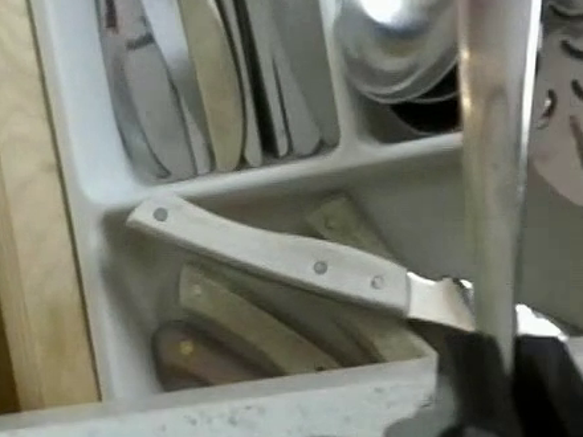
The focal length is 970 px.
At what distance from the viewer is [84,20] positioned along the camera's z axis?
441mm

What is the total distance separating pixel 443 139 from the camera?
0.378 m

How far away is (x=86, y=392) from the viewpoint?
15.76 inches

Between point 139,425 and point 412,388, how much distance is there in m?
0.082

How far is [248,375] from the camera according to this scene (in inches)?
16.17

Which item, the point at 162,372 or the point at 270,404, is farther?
the point at 162,372

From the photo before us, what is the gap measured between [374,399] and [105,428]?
3.24 inches

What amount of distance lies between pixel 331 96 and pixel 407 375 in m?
0.173

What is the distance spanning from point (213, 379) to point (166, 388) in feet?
0.075

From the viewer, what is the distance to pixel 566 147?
0.365 meters

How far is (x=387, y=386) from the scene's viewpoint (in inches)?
10.55

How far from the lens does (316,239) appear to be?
39.5 cm

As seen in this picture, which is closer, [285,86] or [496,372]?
[496,372]

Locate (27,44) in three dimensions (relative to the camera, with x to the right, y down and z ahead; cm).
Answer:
(-11.0, -7.2, 41.6)

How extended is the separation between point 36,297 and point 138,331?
0.166 ft

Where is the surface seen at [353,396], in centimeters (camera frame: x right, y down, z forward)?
(1.7, 5.0, 27.0)

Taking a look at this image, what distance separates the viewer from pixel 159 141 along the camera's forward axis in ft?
1.457

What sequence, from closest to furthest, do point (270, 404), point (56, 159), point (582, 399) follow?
1. point (582, 399)
2. point (270, 404)
3. point (56, 159)

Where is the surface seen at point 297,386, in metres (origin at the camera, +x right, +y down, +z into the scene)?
(0.002, 0.049, 0.280)

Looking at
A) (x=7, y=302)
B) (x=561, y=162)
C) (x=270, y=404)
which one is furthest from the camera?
(x=7, y=302)

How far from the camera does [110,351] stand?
0.410 meters

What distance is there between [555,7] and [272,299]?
0.163 m

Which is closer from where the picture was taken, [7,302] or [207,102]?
[7,302]
